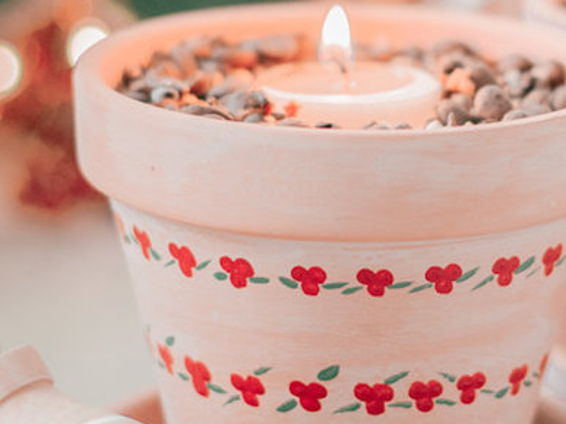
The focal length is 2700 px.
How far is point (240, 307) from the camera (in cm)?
51.3
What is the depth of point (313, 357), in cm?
51.4
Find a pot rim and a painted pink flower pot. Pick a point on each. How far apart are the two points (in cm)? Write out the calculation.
Pot rim: pixel (357, 158), depth ≈ 49.3 cm
Painted pink flower pot: pixel (353, 269), depth ≈ 50.5 cm
Gap in the image plane ≈ 2.1 cm
Depth gap = 50.5 - 49.3 = 1.2 cm
Distance = sqrt(gap in the image plane^2 + depth gap^2) = sqrt(2.1^2 + 1.2^2) = 2.4 cm
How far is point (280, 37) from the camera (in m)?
0.587
